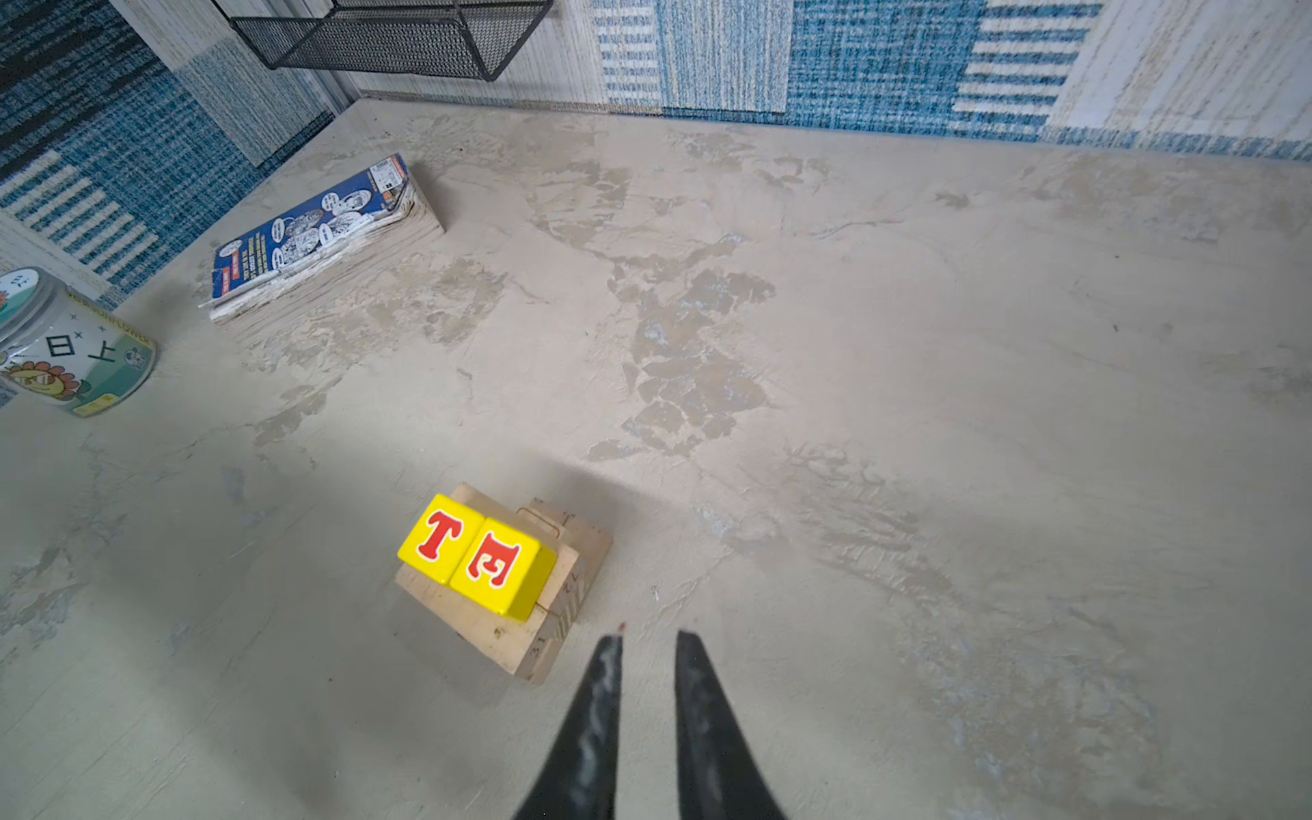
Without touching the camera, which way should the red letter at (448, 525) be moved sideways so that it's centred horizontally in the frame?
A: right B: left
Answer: A
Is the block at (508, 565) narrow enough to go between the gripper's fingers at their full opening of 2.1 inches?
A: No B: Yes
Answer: B
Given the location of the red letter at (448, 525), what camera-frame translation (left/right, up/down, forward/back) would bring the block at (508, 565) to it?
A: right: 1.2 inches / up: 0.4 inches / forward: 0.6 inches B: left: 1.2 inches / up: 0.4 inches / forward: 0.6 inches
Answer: B
